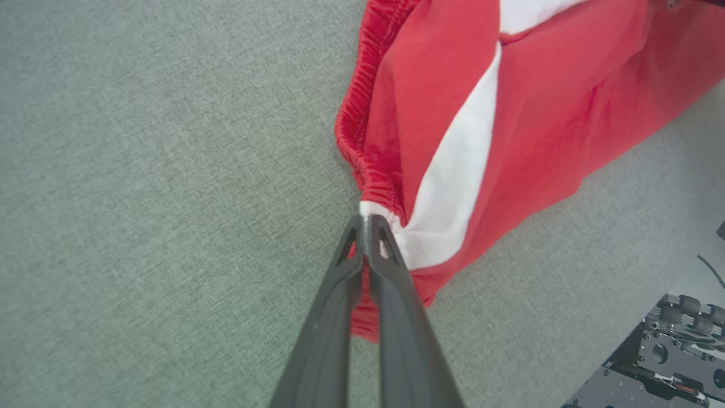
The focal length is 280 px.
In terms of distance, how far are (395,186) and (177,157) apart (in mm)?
101

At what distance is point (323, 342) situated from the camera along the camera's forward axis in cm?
6.1

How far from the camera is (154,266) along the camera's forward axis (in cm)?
11.8

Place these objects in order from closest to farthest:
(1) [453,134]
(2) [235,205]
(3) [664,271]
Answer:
(1) [453,134], (2) [235,205], (3) [664,271]

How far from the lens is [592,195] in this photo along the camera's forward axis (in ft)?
0.501

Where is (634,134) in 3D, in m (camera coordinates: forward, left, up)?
(0.159, -0.165, 0.049)

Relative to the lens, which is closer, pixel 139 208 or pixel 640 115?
pixel 139 208

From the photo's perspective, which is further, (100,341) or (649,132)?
(649,132)

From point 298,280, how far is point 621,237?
0.182 metres

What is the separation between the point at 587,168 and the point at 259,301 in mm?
188

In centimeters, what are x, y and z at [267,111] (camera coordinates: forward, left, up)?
(13.3, 4.6, 5.1)

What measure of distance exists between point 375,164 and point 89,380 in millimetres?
156

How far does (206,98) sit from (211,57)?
0.92 inches

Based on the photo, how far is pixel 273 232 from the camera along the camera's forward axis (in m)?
0.125

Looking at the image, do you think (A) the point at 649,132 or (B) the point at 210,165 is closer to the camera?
(B) the point at 210,165

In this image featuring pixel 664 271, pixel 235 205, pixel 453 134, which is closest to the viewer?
pixel 453 134

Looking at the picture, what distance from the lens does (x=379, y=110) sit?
0.429 feet

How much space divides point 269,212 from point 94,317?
0.284ft

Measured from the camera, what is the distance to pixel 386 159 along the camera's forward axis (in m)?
0.130

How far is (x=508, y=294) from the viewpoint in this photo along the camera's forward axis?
0.459ft

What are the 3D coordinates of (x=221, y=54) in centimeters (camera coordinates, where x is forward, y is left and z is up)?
(13.8, 7.1, 8.3)

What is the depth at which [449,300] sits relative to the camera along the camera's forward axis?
13.4 centimetres

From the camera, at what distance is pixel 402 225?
11.5 cm
